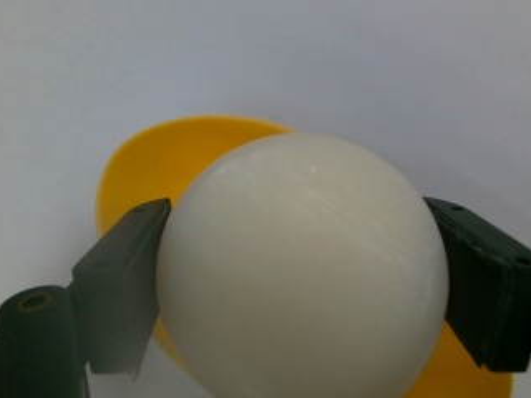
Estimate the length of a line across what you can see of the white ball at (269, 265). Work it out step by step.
Actual size ≈ 6.4 cm
Endpoints: (158, 265), (445, 265)
Apparent size = 445 - 158 = 287 px
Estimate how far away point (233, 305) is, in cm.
7.4
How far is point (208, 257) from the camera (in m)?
0.08
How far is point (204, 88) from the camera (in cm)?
18.7
